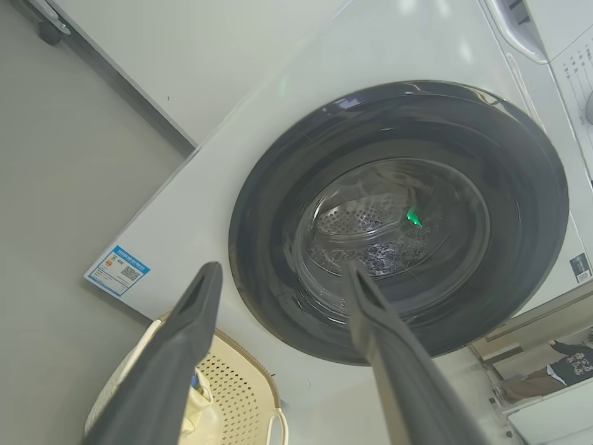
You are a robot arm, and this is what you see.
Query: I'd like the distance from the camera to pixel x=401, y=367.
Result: 0.070 m
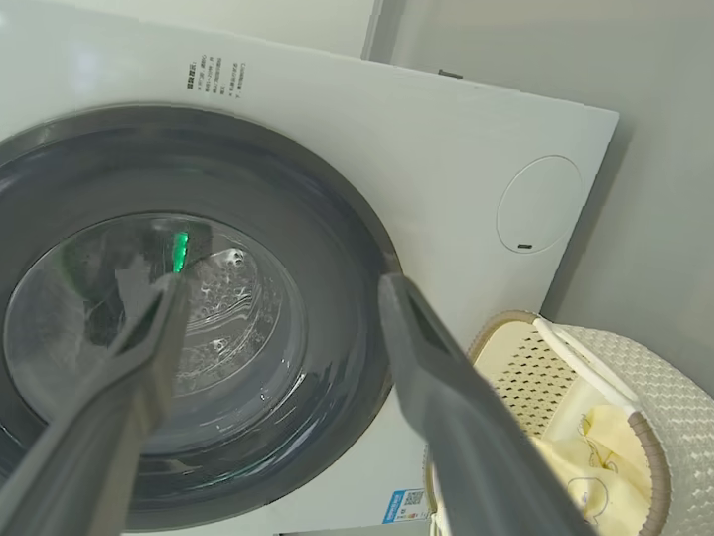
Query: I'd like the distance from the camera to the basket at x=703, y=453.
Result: 0.385 m
